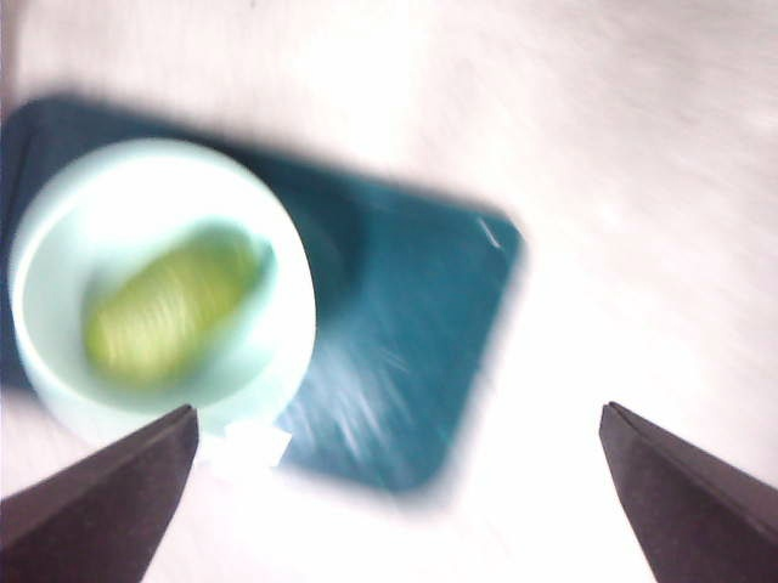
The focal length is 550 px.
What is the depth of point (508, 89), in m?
0.271
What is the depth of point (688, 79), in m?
0.271
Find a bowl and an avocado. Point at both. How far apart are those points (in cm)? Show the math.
Bowl: at (48, 261), depth ≈ 22.1 cm
Avocado: at (170, 311), depth ≈ 22.8 cm
Offset in the image plane ≈ 5.1 cm
Depth offset = 22.8 - 22.1 = 0.7 cm
Straight-line distance = √(offset in the image plane² + depth offset²) = √(5.1² + 0.7²) = 5.1 cm
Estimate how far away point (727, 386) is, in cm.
28.5
